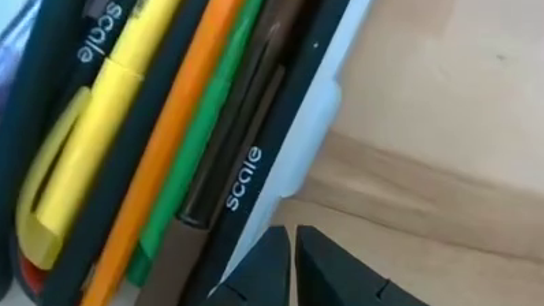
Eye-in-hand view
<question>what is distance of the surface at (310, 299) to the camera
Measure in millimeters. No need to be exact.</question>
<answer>87</answer>
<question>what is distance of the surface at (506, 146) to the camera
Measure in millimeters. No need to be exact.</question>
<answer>115</answer>
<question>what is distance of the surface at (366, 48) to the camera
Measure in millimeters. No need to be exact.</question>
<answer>124</answer>
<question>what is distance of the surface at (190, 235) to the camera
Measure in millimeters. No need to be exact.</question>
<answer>110</answer>
